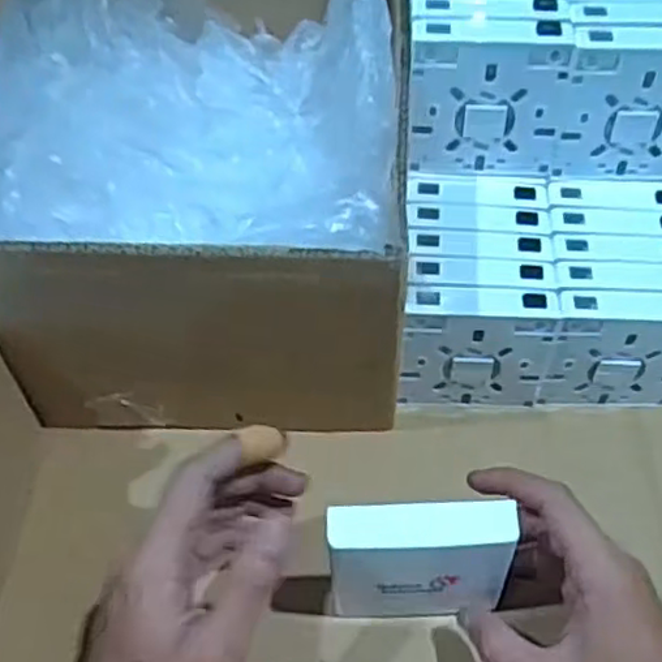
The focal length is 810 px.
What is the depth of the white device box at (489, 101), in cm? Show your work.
Edges: (408, 101), (562, 101)
True size ≈ 8.7 cm
Size in the image = 562 - 408 = 154 px
Depth = focal length × true size / size in the image = 810 × 8.7 / 154 = 45.8 cm
